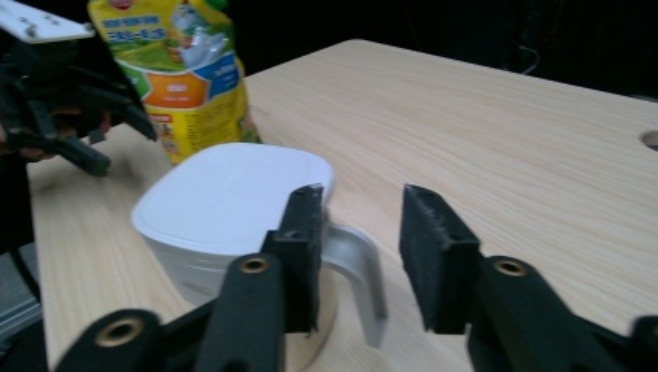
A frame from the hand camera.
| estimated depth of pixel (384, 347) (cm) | 20.2 |
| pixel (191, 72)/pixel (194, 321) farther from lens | pixel (191, 72) |
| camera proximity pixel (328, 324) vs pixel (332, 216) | pixel (328, 324) |
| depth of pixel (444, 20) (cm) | 133.7 |
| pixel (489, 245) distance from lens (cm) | 25.2 |
